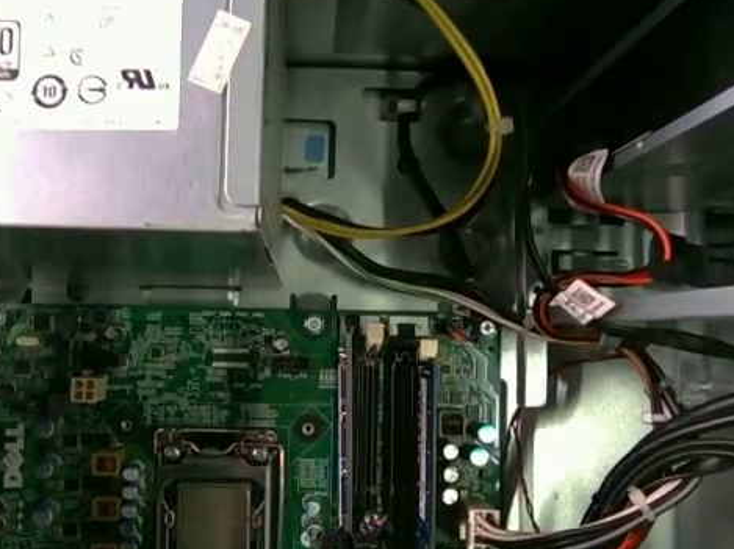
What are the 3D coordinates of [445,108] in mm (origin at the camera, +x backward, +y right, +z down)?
(-285, 34, -74)

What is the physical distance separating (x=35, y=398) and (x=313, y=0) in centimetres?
19.1

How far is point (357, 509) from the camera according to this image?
0.247 meters

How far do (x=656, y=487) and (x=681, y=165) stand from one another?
108mm

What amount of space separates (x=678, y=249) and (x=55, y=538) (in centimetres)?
25.5

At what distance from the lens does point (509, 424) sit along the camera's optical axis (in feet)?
0.896

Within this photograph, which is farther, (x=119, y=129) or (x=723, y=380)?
(x=723, y=380)

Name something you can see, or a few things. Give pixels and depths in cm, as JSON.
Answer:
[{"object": "processor socket", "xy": [213, 526], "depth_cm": 24.0}, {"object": "silver power supply", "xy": [2, 69], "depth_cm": 11.6}]

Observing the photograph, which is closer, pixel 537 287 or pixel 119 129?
pixel 119 129

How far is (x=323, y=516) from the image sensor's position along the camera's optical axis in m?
0.251

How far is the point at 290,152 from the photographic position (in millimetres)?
275

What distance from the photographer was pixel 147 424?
247mm

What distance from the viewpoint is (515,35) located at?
250 millimetres

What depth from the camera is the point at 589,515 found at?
0.734 ft

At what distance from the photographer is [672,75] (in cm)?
18.6

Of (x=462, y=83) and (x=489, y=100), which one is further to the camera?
(x=462, y=83)

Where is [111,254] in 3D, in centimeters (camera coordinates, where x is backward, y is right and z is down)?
(-15.8, -6.7, -0.5)

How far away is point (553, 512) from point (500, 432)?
0.146ft
